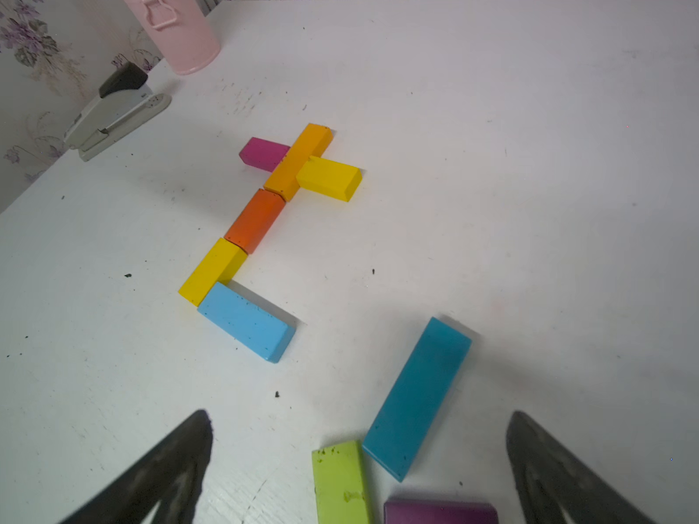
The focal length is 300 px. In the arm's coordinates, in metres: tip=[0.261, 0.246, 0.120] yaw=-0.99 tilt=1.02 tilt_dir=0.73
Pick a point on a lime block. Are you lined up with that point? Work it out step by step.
Lime block: at (339, 480)
Where the gripper would land, going straight down: (392, 436)
Gap right in the image ≈ -0.032 m
Gap up in the image ≈ -0.021 m
Image right, in the arm's axes = (cos(yaw), sin(yaw)) = (cos(-0.99), sin(-0.99)) = (0.549, -0.836)
Image up, in the arm's axes = (-sin(yaw), cos(yaw)) = (0.836, 0.549)
Move = gap right × image right + gap up × image up = -0.032 × (0.549, -0.836) + (-0.021) × (0.836, 0.549) = (-0.035, 0.015) m
New position = tip + move = (0.261, 0.246) + (-0.035, 0.015) = (0.226, 0.261) m
Distance to move = √((-0.035)² + 0.015²) = 0.038 m
Lined up (within 0.02 m)? 0.038 ≥ 0.02, so no
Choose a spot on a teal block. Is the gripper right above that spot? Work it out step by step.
Teal block: at (419, 394)
Where the gripper would land, going straight down: (392, 436)
Gap right in the image ≈ 0.018 m
Gap up in the image ≈ 0.023 m
Image right, in the arm's axes = (cos(yaw), sin(yaw)) = (cos(-0.99), sin(-0.99)) = (0.549, -0.836)
Image up, in the arm's axes = (-sin(yaw), cos(yaw)) = (0.836, 0.549)
Move = gap right × image right + gap up × image up = 0.018 × (0.549, -0.836) + 0.023 × (0.836, 0.549) = (0.029, -0.002) m
New position = tip + move = (0.261, 0.246) + (0.029, -0.002) = (0.290, 0.244) m
Distance to move = √(0.029² + (-0.002)²) = 0.029 m
Lined up (within 0.02 m)? 0.029 ≥ 0.02, so no
